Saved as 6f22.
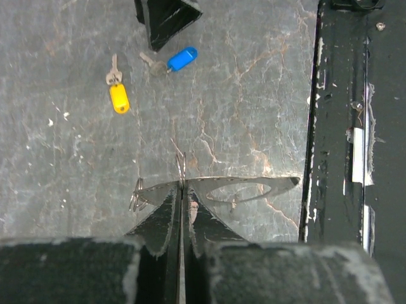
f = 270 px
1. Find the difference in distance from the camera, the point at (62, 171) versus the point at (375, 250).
roughly 50 mm
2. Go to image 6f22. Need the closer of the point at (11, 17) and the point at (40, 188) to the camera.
the point at (40, 188)
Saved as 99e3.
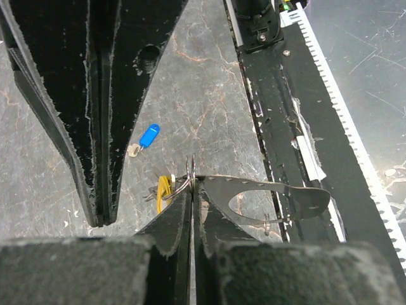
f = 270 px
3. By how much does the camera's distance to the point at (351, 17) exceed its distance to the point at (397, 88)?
roughly 71 mm
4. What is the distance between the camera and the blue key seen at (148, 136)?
roughly 486 mm
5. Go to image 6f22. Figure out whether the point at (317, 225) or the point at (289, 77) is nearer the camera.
the point at (317, 225)
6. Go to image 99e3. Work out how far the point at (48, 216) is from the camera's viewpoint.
roughly 486 mm
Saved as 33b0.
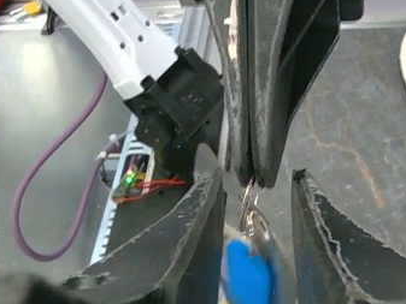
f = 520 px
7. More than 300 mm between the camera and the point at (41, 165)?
yes
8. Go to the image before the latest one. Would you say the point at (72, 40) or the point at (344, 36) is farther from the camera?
the point at (344, 36)
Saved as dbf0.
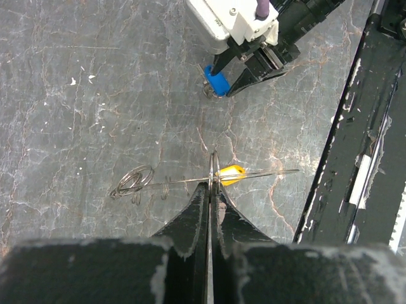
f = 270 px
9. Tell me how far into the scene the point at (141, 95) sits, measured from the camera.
roughly 373 mm
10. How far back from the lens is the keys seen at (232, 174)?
roughly 346 mm
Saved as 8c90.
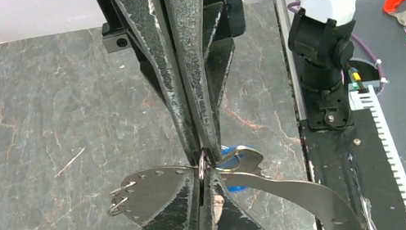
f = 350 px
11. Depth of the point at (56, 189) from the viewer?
roughly 579 mm
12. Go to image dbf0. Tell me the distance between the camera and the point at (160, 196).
roughly 355 mm
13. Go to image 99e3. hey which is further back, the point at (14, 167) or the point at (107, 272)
the point at (14, 167)
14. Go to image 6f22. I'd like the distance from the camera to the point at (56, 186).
roughly 348 mm
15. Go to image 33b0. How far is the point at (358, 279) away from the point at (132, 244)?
roughly 41 mm
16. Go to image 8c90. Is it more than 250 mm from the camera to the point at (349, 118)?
yes
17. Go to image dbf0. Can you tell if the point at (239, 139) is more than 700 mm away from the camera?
no
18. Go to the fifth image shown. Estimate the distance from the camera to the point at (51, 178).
roughly 593 mm
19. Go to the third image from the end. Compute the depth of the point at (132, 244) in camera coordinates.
roughly 95 mm
